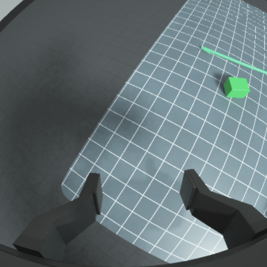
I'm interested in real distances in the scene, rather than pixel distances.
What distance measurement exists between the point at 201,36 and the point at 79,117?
226 mm

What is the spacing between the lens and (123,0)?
0.267 m

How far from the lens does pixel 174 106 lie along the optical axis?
18.8 cm

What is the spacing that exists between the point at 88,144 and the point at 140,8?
272 millimetres

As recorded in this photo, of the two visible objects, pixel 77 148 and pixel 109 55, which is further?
pixel 109 55

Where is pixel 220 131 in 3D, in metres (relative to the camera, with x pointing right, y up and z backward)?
(0.103, 0.002, -0.173)

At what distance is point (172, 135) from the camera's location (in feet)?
0.589

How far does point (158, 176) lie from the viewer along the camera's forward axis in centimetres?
16.9

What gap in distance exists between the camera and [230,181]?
6.18 inches

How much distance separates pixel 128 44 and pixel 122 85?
0.077 metres

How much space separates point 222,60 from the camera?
0.199m

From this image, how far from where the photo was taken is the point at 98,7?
269mm

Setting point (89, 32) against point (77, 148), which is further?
point (89, 32)

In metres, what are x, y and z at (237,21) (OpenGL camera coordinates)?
(0.210, 0.217, -0.221)

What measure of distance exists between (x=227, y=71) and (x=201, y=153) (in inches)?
4.95

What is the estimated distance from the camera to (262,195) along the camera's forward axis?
145 mm

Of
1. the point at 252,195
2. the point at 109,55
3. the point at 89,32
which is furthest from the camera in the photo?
the point at 89,32
